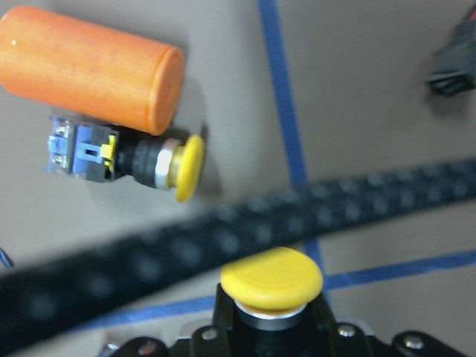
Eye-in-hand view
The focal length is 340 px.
Told to pick the object farther right in the photo, which should the robot choose: the orange cylinder located at (109, 74) or the yellow button located at (280, 278)?
the yellow button
For the orange cylinder located at (109, 74) to come late in a sideways sweep across the picture, which side should the sweep start on, left or right?
right
